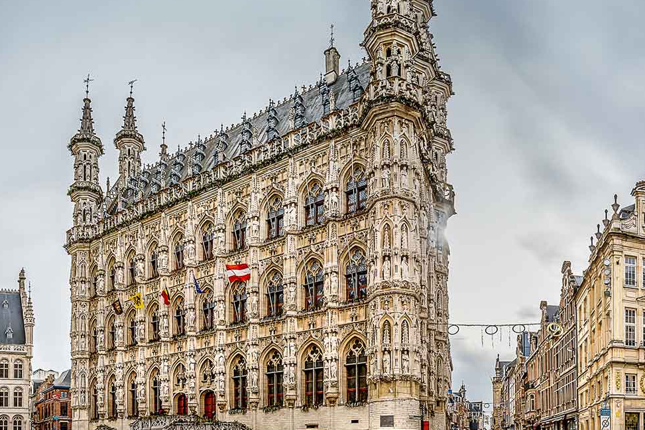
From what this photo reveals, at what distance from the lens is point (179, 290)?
5823 centimetres

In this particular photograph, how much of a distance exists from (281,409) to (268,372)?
2.61 m

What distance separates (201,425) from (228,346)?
6387 mm

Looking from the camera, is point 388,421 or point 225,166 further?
point 225,166

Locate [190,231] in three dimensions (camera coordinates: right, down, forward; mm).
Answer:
(-8548, 1048, 57515)

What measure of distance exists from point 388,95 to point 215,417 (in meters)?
22.1

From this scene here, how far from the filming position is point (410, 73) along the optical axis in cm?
4804

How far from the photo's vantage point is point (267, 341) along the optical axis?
166 feet

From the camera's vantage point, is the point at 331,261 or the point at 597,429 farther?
the point at 597,429

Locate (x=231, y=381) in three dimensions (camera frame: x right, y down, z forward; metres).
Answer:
(-5.47, 9.95, 53.29)

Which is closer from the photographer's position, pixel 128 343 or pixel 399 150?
pixel 399 150

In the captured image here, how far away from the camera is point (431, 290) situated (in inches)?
2182

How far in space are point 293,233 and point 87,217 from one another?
27576 mm

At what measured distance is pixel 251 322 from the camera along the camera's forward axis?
5140cm

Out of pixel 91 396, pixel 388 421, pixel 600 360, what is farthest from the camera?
pixel 91 396

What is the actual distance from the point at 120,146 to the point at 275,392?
32.4 m

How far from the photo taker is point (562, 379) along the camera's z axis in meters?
79.6

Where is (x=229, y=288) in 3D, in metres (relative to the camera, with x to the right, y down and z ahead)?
(-5.66, 4.46, 54.19)

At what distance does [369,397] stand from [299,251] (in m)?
9.57

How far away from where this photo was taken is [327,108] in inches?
2042

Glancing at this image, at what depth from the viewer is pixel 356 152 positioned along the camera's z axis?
4780 centimetres

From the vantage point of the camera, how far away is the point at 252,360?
51.0 meters

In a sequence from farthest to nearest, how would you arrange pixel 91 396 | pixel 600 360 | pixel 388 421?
pixel 91 396 → pixel 600 360 → pixel 388 421
